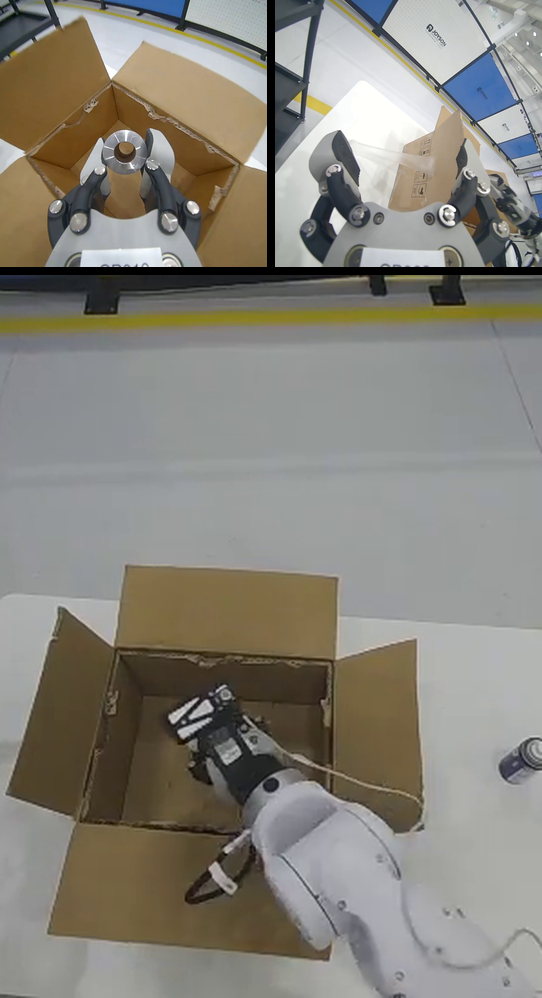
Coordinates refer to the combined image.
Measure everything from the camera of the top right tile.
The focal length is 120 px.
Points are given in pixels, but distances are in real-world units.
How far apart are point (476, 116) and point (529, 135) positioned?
173.2cm

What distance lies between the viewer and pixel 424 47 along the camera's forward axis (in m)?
1.95

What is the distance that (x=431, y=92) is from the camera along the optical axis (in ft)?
7.69

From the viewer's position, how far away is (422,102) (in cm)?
198.3

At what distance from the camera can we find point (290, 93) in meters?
0.47

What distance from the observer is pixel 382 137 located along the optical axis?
1.482 ft

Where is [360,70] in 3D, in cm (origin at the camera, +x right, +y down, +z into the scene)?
(-55.7, -72.5, 134.9)

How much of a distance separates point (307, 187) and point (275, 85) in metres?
0.49

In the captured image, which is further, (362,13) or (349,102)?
(362,13)

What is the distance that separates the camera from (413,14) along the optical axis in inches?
63.33

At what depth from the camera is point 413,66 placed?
223.4 cm

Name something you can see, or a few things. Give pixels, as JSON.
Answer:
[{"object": "clear crumpled plastic sheet", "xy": [391, 156]}]

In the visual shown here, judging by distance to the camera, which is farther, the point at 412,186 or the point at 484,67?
the point at 484,67

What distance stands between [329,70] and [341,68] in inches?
5.23

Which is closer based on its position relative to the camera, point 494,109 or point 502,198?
point 502,198

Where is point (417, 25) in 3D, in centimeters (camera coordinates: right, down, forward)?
(13.3, -159.2, 170.7)

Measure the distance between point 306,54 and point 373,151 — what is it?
0.44 m

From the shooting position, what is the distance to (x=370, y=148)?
398 mm
